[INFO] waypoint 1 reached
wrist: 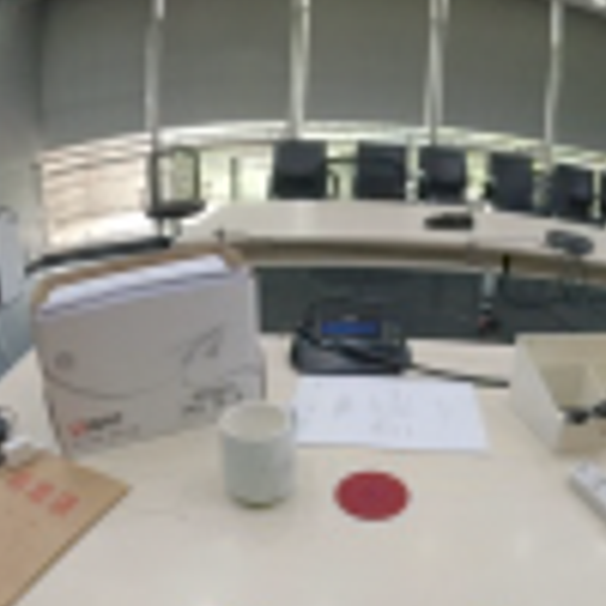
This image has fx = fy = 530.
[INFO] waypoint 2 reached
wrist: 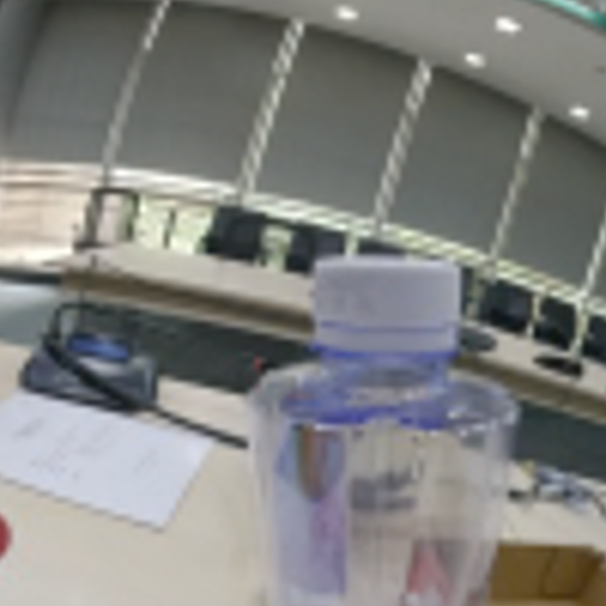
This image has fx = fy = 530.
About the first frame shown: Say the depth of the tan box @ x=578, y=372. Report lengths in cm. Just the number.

75.9

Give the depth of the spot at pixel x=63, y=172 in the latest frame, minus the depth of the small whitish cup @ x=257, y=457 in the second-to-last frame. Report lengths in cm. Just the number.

432.4

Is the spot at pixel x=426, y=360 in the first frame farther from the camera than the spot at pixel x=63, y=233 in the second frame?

No.

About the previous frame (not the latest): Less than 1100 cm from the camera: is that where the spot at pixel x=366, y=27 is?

Yes.

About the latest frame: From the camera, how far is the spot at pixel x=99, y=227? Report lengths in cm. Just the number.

489.0

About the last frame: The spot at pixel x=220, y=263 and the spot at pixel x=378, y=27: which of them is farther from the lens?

spot at pixel x=378, y=27

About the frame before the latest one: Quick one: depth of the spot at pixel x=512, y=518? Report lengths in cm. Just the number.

55.5

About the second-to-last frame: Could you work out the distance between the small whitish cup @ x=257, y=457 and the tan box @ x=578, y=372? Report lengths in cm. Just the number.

52.9

